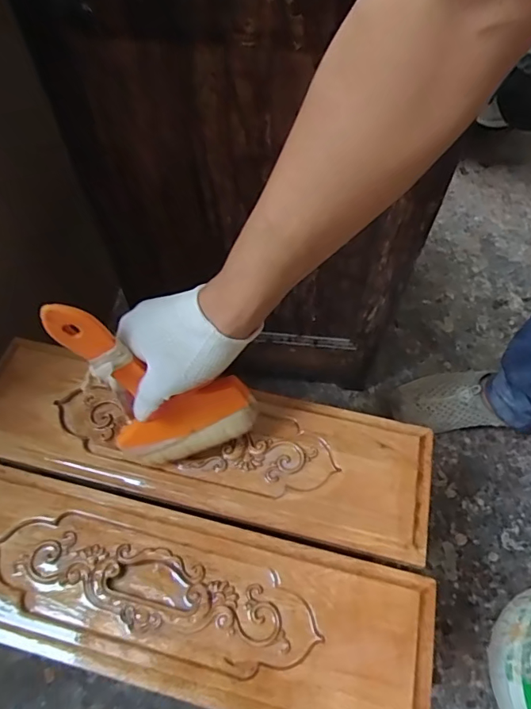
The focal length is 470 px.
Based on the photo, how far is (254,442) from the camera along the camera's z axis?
47.6cm

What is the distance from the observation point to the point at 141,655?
378 mm

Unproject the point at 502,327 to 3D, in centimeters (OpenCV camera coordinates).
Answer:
(46.6, -5.4, 92.7)

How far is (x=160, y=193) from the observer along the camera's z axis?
0.54 meters

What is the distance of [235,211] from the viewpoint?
0.54 meters

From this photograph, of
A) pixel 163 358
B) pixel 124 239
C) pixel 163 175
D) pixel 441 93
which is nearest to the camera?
pixel 441 93

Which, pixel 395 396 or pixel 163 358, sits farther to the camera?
pixel 395 396

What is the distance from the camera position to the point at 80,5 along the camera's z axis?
366 millimetres

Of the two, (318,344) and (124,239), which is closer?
(124,239)

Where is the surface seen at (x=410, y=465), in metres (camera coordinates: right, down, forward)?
(0.142, 0.109, 0.461)

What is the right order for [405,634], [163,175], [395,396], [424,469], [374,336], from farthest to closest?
[395,396]
[374,336]
[163,175]
[424,469]
[405,634]

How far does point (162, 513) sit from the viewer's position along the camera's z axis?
17.25 inches

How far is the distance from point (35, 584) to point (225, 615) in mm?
166

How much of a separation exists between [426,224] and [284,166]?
0.27 meters

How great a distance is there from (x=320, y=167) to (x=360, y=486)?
0.30m

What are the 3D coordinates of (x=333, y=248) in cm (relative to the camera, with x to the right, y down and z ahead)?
(4.8, -7.5, 33.4)

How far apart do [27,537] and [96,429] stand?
0.11 meters

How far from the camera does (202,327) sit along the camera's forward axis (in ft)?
1.09

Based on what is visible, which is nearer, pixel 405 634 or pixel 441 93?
pixel 441 93

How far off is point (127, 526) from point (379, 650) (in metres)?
0.24

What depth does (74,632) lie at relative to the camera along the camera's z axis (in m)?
0.39

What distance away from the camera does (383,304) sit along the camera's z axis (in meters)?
0.64

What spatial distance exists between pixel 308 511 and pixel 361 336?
13.52 inches
